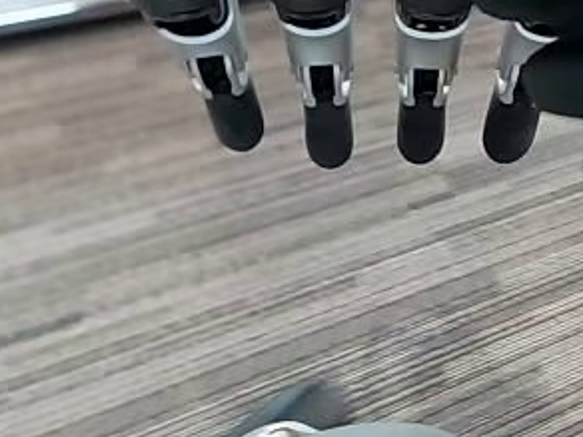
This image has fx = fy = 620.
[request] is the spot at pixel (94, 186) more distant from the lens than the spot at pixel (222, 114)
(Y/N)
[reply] Y
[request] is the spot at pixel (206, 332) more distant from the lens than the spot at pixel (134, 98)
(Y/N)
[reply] N
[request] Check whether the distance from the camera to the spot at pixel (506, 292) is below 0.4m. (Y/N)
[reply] N
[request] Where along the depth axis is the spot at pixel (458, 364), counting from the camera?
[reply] 0.591m
